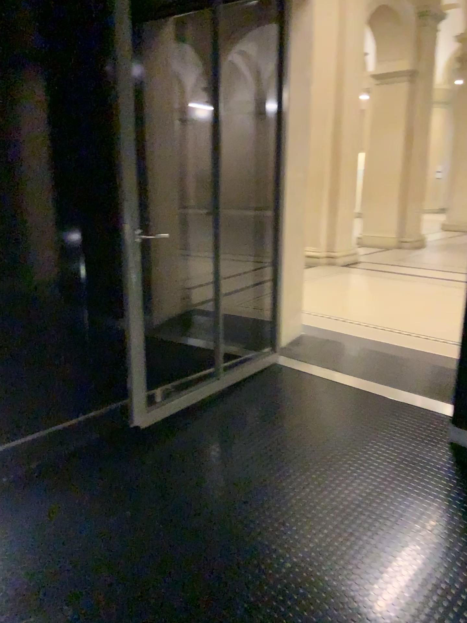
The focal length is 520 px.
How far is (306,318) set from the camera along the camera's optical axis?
490 cm

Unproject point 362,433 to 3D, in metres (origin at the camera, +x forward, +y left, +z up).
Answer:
(2.81, -0.70, -0.70)

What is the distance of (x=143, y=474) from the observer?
2502 mm

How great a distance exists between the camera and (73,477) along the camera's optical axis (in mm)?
2494

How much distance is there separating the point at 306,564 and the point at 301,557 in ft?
0.13

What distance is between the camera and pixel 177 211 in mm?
3100

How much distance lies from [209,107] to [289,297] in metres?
1.82

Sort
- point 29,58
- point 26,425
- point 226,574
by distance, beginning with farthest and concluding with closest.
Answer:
point 26,425
point 29,58
point 226,574

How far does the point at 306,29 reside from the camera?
388 cm

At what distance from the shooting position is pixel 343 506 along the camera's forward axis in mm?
2236

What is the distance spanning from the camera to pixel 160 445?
2.75m

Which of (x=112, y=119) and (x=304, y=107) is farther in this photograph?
(x=304, y=107)

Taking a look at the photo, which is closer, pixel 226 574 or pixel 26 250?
pixel 226 574

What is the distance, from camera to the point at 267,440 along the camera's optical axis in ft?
9.09

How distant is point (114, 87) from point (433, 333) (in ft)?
10.7

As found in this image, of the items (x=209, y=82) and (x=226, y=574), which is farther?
(x=209, y=82)

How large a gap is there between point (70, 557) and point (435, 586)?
135 cm

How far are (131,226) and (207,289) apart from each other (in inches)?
25.6

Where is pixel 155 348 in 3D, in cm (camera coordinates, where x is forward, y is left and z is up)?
(309, 46, -26)

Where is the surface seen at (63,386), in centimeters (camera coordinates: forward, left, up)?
(270, 88, -43)

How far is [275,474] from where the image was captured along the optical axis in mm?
2475

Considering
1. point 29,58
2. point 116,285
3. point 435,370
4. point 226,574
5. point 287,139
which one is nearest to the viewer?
point 226,574

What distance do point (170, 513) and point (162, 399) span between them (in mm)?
854
